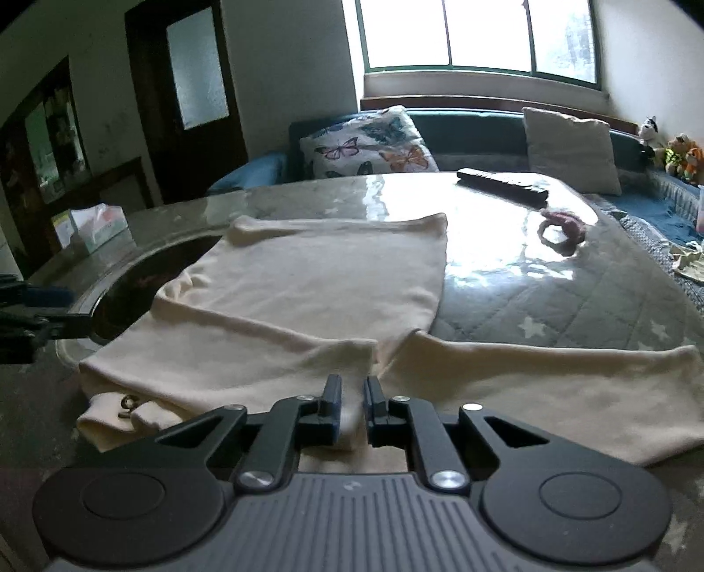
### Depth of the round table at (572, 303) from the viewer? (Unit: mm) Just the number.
229

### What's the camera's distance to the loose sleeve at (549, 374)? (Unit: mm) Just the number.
171

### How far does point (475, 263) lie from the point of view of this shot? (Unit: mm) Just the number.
294

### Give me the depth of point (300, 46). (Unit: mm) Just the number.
1490

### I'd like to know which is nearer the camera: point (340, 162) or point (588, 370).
point (588, 370)

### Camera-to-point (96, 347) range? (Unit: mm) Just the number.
266

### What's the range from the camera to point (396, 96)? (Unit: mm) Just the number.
2012

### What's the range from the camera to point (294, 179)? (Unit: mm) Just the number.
1699

